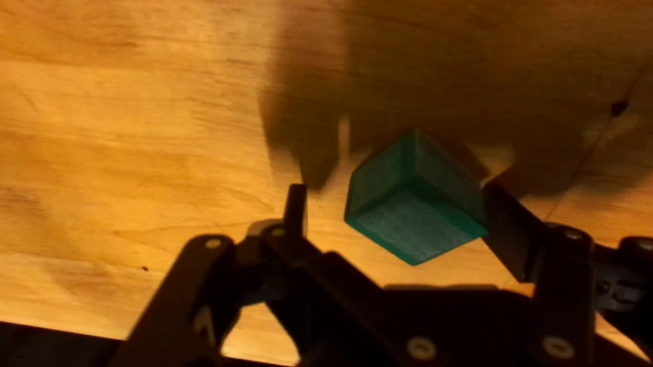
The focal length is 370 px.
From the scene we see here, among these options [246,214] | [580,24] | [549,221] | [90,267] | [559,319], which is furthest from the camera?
[90,267]

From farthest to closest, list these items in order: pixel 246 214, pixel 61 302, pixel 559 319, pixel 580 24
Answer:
1. pixel 61 302
2. pixel 246 214
3. pixel 580 24
4. pixel 559 319

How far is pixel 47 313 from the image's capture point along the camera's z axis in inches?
12.87

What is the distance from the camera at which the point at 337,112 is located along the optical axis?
0.14 metres

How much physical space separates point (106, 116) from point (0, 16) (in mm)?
48

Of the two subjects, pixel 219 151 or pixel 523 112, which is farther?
pixel 219 151

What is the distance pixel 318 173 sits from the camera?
16.7 centimetres

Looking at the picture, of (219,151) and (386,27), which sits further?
(219,151)

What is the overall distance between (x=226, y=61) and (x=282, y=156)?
0.04 metres

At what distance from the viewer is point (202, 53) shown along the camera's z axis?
13.6 cm

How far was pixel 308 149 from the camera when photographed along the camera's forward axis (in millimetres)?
158

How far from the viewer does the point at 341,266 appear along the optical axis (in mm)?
94

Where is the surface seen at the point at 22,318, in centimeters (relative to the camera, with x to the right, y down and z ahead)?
(-28.1, 12.3, 34.5)

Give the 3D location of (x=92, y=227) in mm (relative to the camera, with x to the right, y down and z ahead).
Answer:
(-141, 25, 224)

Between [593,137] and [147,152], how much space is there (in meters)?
0.18

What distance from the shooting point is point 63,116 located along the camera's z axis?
0.17 m

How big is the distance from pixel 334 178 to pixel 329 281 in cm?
8.4

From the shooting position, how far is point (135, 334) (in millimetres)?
78

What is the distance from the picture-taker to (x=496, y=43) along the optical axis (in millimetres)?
118

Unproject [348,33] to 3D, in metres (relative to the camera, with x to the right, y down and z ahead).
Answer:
(0.006, -0.050, 0.123)

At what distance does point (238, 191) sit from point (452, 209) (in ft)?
0.34

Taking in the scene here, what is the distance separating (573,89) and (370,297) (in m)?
0.10
